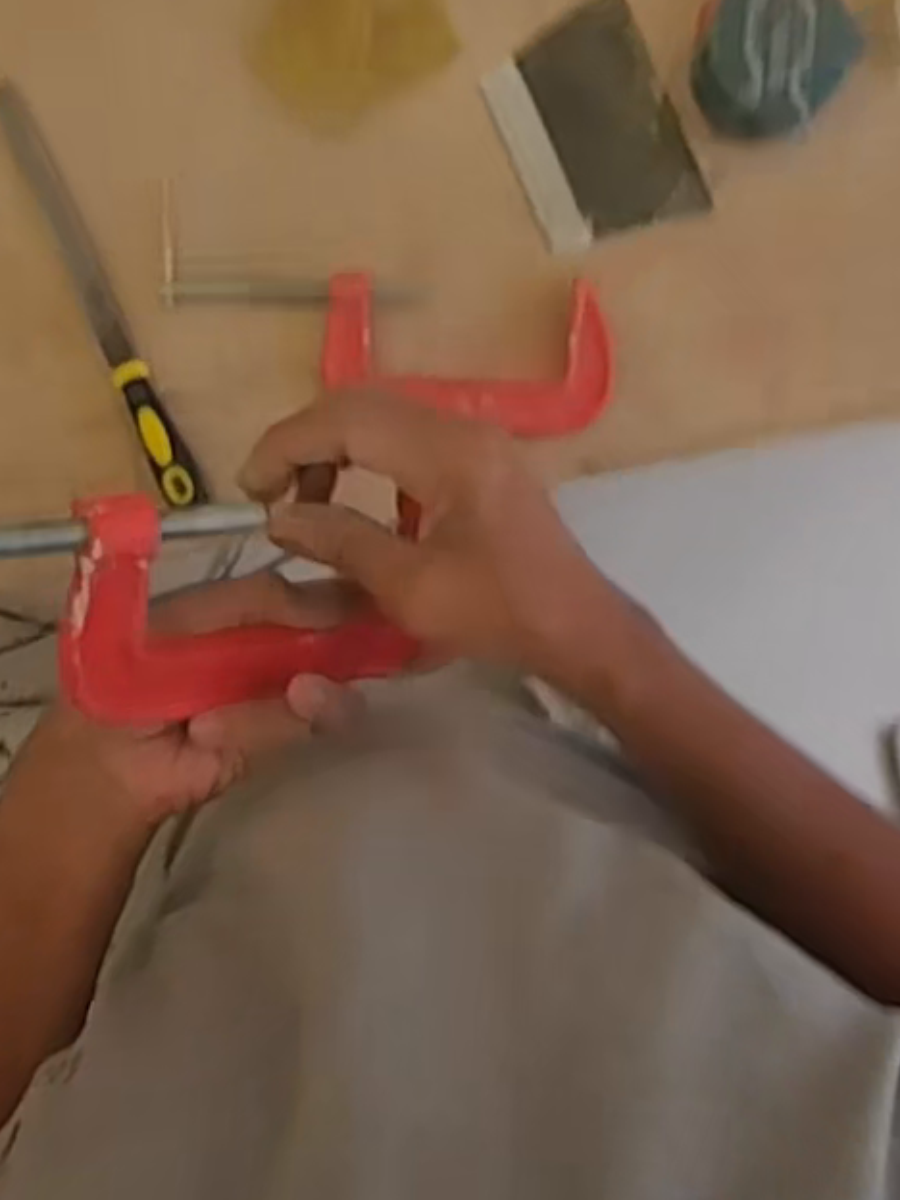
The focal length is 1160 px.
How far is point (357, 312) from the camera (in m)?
0.719
